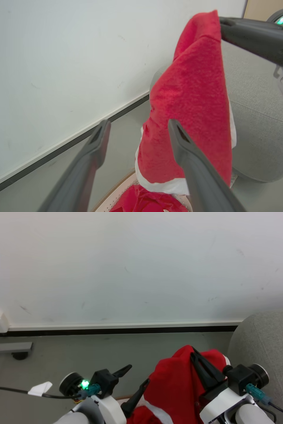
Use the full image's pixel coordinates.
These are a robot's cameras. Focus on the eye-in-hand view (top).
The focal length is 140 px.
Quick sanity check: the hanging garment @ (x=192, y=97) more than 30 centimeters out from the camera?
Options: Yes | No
No

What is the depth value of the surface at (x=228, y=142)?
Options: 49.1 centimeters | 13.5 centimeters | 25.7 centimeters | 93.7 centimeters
13.5 centimeters

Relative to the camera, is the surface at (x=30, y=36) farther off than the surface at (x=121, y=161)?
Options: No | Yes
No

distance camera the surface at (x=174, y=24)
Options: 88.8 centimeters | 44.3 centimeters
88.8 centimeters

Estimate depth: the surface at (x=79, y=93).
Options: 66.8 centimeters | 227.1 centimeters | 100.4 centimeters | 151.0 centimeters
66.8 centimeters

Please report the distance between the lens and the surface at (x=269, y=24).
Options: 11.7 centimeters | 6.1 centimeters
11.7 centimeters

